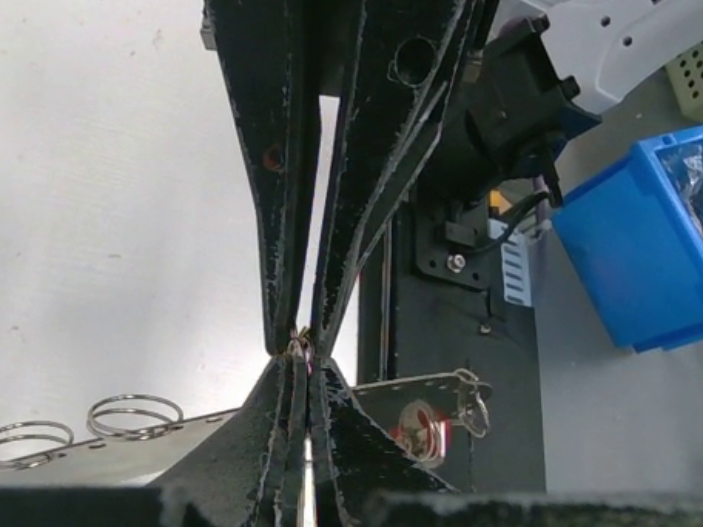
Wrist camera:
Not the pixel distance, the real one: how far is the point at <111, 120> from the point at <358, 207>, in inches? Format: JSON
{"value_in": 13.4}
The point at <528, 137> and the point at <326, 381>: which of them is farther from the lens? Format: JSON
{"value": "point at <528, 137>"}
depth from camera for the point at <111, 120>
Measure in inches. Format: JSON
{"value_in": 17.2}
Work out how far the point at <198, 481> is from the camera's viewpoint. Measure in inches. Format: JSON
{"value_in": 3.0}
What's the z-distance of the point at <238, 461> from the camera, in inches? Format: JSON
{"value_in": 3.3}
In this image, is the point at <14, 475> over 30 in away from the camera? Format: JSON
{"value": false}
